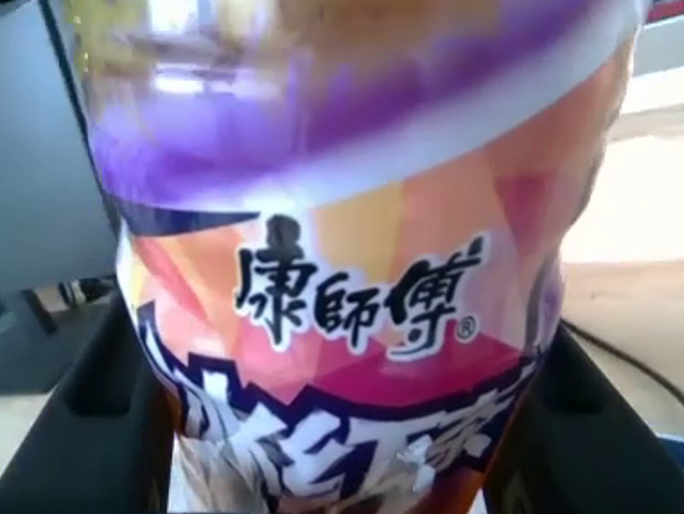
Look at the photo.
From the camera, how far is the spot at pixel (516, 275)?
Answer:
around 69 millimeters
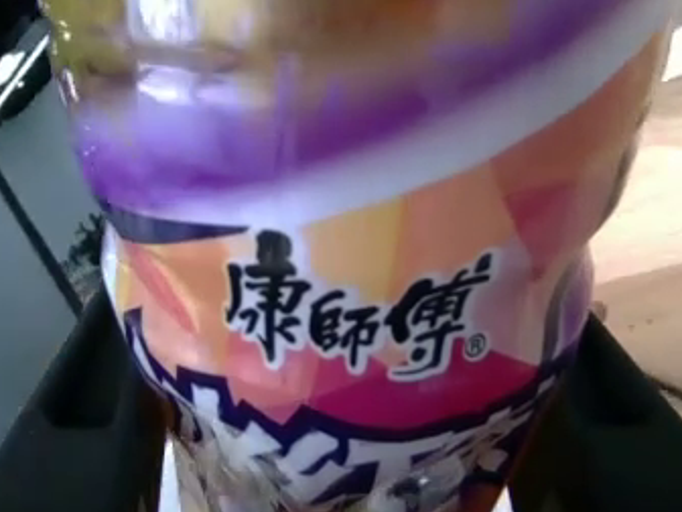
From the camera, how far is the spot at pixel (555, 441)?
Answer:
around 87 millimeters
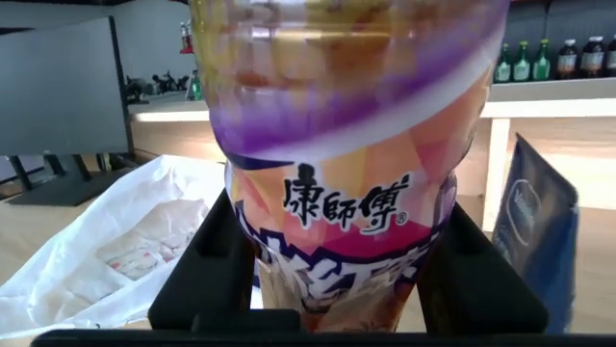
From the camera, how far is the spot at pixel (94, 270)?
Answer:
around 441 millimeters
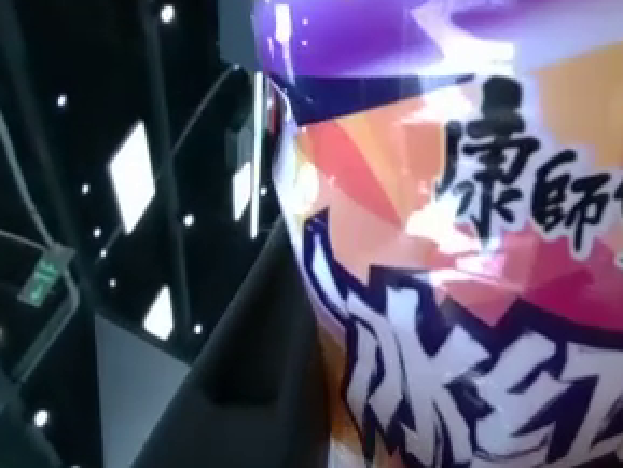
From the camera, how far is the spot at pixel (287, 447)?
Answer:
around 76 millimeters
